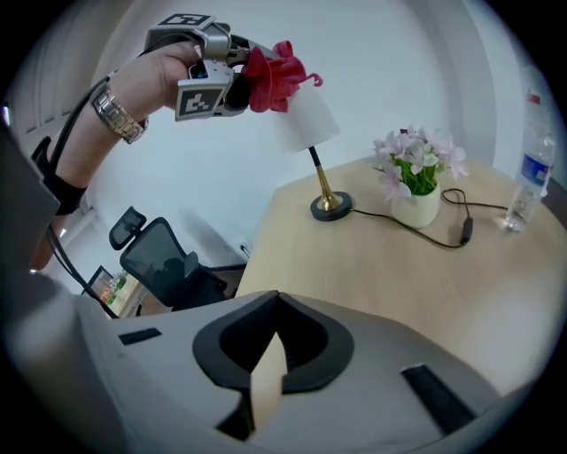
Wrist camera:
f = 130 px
### Nearer to camera: pixel [234, 146], or the table lamp seen at [310, 123]? Return JSON.
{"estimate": "table lamp seen at [310, 123]"}

### Which one is more distant from the lens: pixel [202, 151] or pixel [295, 203]? Return JSON.
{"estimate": "pixel [202, 151]"}

### I need to know which is nearer the camera, pixel [386, 262] or pixel [253, 199]. Return JSON.
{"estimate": "pixel [386, 262]"}

### Range to pixel [235, 229] (centimeters)? Round it. Return JSON.
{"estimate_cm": 108}

